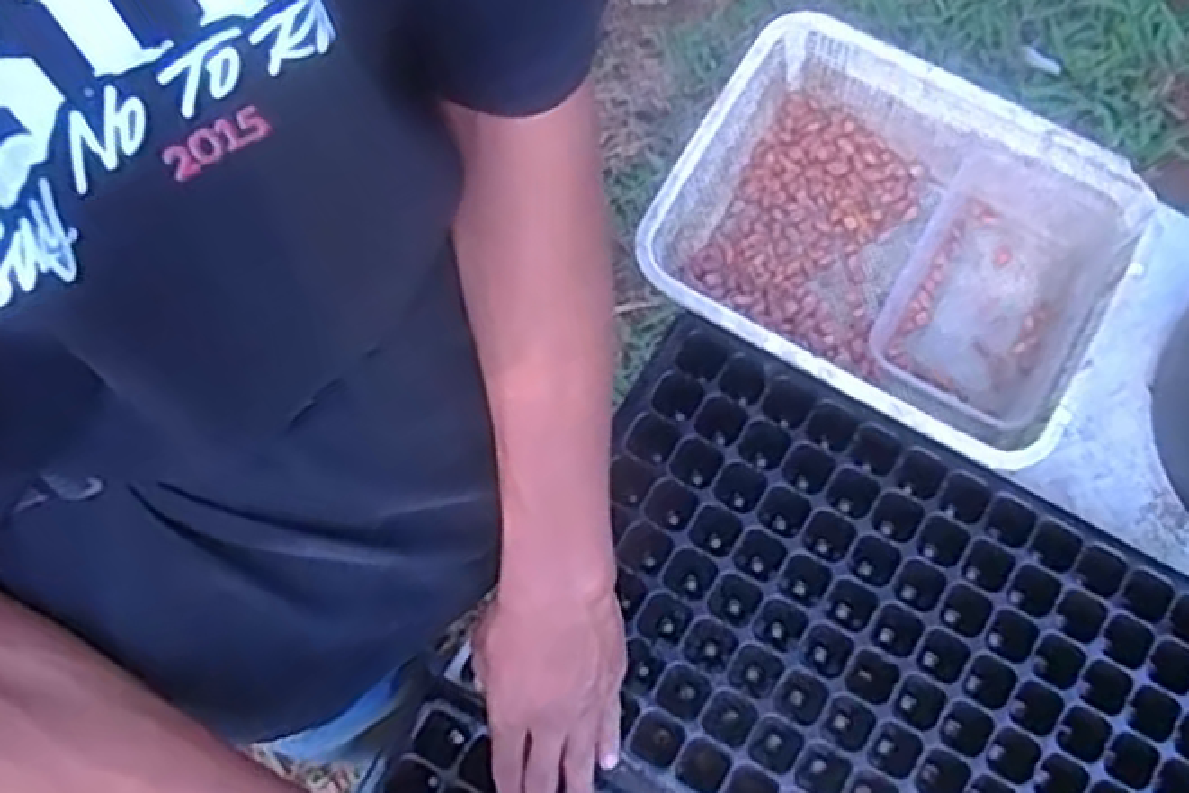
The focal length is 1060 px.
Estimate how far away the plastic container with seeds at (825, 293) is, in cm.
68.6
